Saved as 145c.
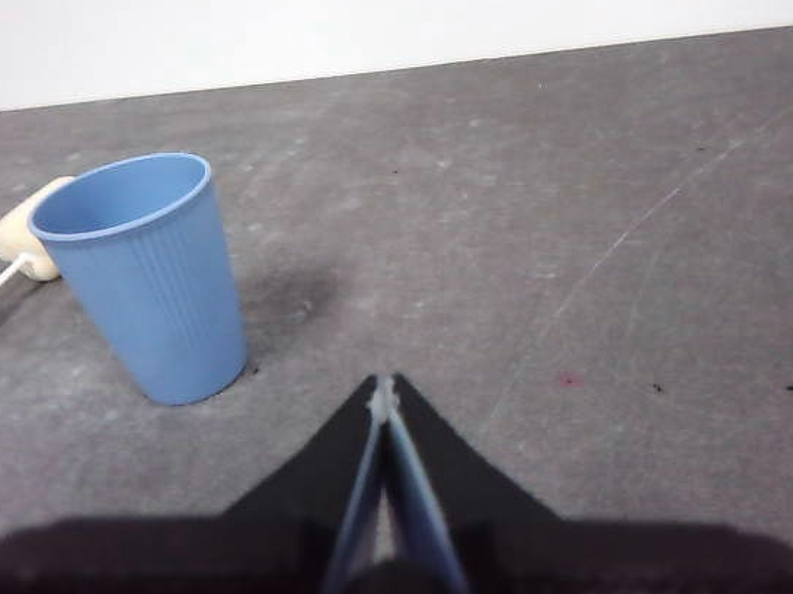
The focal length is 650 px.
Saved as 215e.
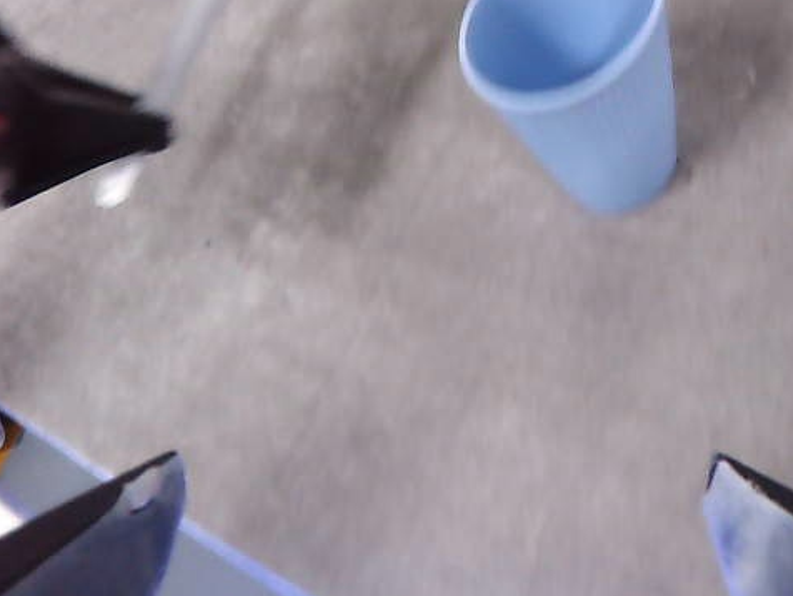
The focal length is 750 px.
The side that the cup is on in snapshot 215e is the right.
